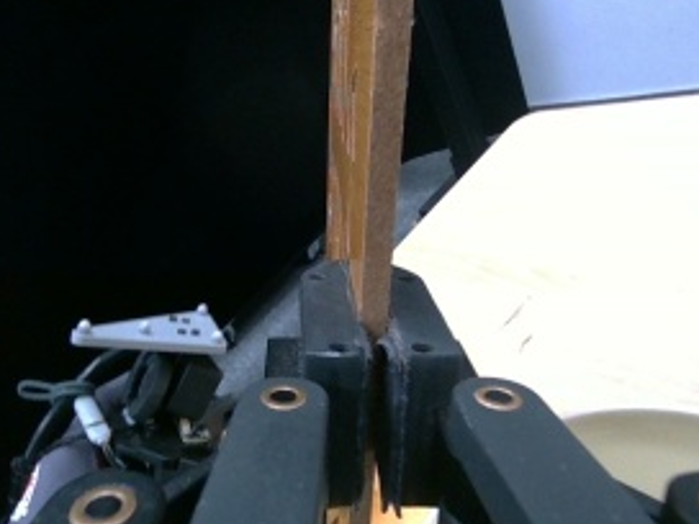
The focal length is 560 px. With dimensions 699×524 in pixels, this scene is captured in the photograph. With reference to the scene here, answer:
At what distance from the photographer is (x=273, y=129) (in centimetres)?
151.3

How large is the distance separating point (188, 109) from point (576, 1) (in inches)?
41.92

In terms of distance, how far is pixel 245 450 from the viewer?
0.196 feet

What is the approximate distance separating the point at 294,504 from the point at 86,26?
1.291 m

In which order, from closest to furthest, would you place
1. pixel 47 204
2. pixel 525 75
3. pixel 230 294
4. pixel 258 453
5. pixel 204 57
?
1. pixel 258 453
2. pixel 47 204
3. pixel 204 57
4. pixel 230 294
5. pixel 525 75

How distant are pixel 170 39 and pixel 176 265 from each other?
0.544m

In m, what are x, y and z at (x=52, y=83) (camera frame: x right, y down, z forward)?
(-0.602, -0.363, 1.088)

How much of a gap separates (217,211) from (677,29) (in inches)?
48.64

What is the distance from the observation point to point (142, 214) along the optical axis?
129.9 centimetres

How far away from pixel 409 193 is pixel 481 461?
75.50 inches

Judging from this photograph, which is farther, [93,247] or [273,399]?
[93,247]

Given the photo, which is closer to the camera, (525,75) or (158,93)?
(158,93)

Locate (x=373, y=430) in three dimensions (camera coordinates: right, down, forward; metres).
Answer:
(0.004, 0.026, 0.085)

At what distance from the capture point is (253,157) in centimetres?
148.9

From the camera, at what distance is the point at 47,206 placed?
1.130 m

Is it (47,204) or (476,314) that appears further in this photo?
(47,204)

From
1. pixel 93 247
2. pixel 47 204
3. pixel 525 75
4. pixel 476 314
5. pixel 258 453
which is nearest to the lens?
pixel 258 453

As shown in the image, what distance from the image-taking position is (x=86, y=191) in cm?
118.4

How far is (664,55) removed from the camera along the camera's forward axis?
4.920 ft

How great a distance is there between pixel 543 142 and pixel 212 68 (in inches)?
40.05

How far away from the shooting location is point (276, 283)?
171.6 cm

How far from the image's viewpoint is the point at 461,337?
1.266ft

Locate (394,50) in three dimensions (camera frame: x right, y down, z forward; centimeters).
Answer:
(0.5, -2.6, 7.0)
